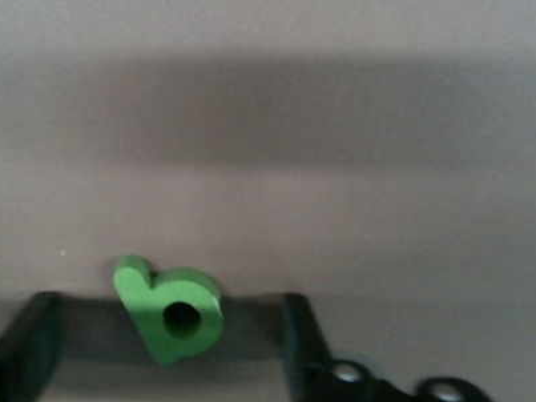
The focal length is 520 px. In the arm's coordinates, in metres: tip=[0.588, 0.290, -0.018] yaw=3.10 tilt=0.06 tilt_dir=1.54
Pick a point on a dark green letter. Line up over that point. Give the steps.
Dark green letter: pixel (174, 312)
Going straight down, the gripper lands at: (174, 317)
Gap right in the image ≈ 0.001 m
Gap up in the image ≈ 0.009 m
Image right, in the arm's axes = (cos(yaw), sin(yaw)) = (cos(3.10), sin(3.10)) = (-0.999, 0.042)
Image up, in the arm's axes = (-sin(yaw), cos(yaw)) = (-0.042, -0.999)
Move = gap right × image right + gap up × image up = 0.001 × (-0.999, 0.042) + 0.009 × (-0.042, -0.999) = (-0.001, -0.009) m
Target = tip + move = (0.588, 0.290) + (-0.001, -0.009) = (0.587, 0.281) m
Length of the move = √((-0.001)² + (-0.009)²) = 0.009 m
Lined up to begin with (within 0.02 m)? 0.009 < 0.02, so yes
